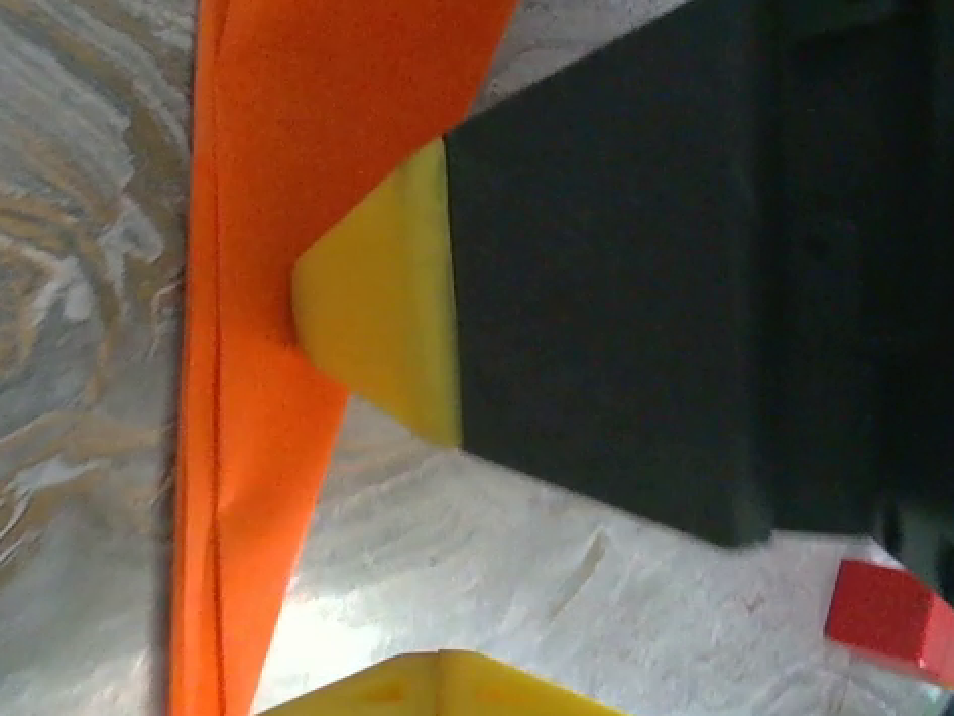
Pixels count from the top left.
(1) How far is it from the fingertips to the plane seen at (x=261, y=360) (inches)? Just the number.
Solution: 2.1
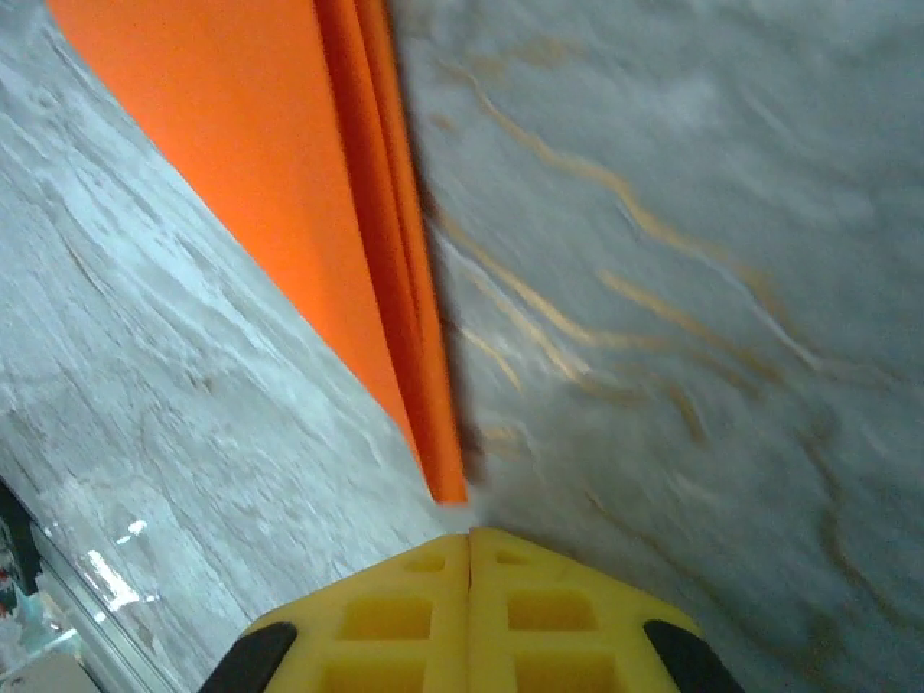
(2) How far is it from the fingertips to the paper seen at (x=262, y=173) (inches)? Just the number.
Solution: 3.0
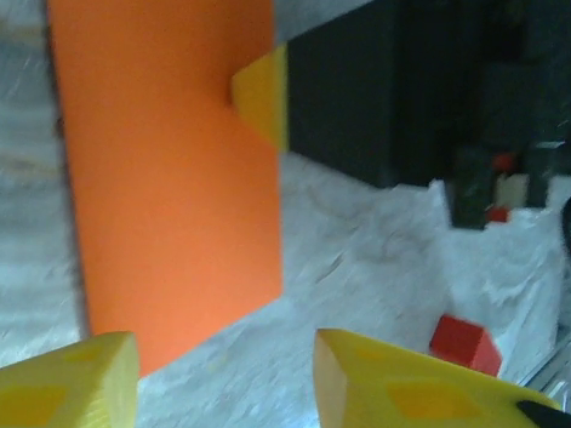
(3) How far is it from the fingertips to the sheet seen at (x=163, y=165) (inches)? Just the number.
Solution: 3.6
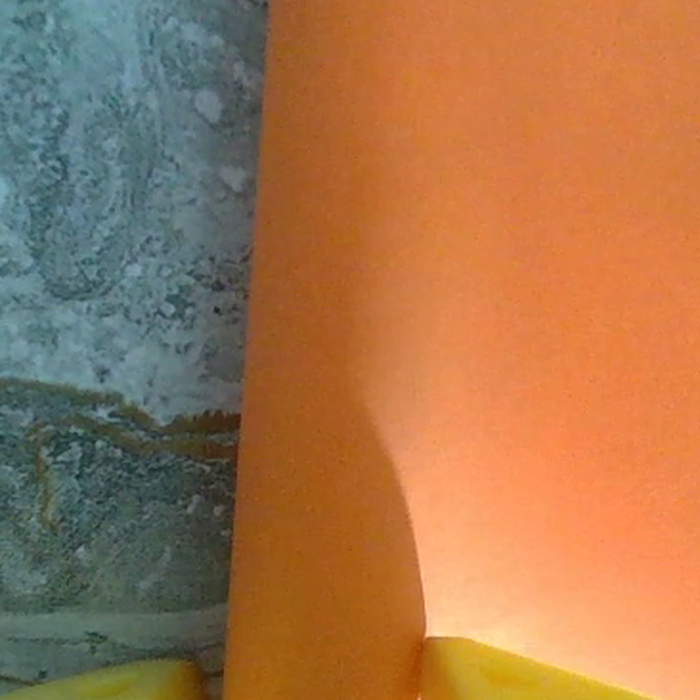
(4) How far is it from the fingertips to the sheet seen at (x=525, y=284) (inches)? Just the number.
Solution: 2.2
